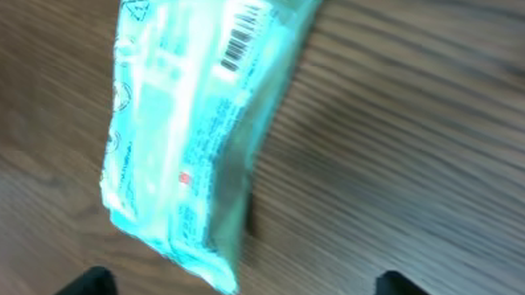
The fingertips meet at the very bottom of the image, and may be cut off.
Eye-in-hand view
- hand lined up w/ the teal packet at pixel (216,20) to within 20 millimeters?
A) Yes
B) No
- B
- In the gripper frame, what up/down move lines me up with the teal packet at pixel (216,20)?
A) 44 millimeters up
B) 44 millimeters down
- A
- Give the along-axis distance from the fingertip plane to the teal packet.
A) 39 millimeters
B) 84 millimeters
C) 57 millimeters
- B
